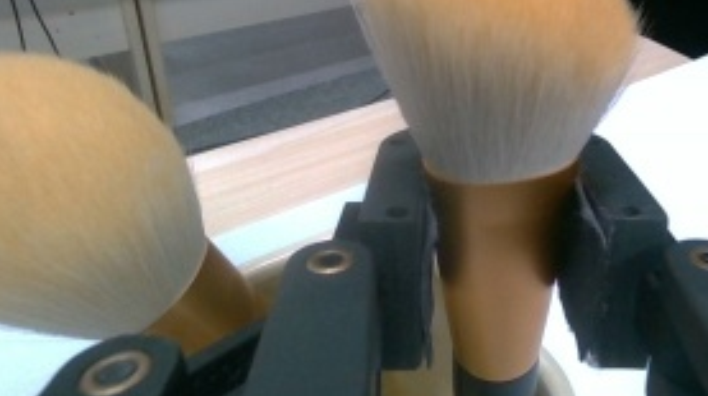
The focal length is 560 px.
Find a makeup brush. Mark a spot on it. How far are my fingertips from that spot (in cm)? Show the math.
Where the fingertips would meet: pixel (485, 174), depth ≈ 11.4 cm
Makeup brush: pixel (52, 238), depth ≈ 8.2 cm
Ahead = object depth - fingertip depth = 8.2 - 11.4 = -3.2 cm
Right of the fingertips ≈ -6.7 cm
Down from the fingertips ≈ 0.8 cm
Distance = sqrt(ahead^2 + right^2 + down^2) = sqrt((-3.2)^2 + (-6.7)^2 + 0.8^2) = 7.5 cm
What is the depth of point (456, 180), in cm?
8.3
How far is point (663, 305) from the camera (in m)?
0.069
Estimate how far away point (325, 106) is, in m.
1.661
